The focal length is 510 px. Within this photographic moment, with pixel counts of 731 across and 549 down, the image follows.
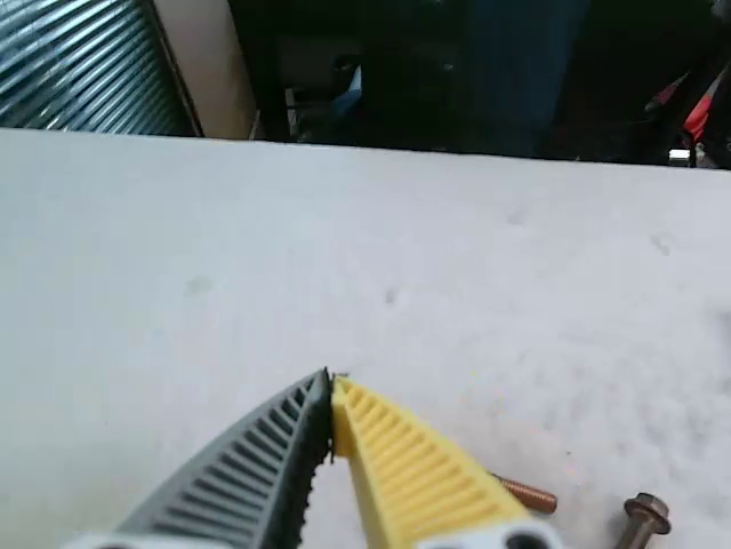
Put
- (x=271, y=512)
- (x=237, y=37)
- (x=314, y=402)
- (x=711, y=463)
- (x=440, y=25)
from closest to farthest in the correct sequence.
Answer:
1. (x=271, y=512)
2. (x=314, y=402)
3. (x=711, y=463)
4. (x=440, y=25)
5. (x=237, y=37)

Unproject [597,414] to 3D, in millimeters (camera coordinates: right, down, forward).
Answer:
(126, 74, 284)

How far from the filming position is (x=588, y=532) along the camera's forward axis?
238 mm

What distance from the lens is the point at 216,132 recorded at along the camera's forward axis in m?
1.480

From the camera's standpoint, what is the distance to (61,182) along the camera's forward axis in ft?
1.704

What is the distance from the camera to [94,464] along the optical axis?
0.288 meters

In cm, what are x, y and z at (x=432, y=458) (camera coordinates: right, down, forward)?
(1.2, 3.4, 9.7)

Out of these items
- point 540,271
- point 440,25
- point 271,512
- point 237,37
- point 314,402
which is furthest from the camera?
point 237,37

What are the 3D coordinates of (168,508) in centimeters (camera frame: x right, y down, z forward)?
(-3.2, 3.7, 8.4)

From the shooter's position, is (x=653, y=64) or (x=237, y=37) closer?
(x=653, y=64)

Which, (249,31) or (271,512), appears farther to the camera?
(249,31)

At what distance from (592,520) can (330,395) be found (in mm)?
185

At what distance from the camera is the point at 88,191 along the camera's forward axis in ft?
1.654

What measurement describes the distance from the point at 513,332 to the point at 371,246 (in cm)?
13.8

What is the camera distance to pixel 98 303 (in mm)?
387

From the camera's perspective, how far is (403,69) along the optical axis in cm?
63.5

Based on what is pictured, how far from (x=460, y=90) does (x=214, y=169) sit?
0.279m

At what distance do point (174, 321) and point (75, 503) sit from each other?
0.129m

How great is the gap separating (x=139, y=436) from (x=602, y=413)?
26.0 cm

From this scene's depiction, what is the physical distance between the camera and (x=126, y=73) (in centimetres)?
100.1

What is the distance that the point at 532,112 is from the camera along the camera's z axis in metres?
0.577

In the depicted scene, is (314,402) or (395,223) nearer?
(314,402)

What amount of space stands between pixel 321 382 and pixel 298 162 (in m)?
0.426
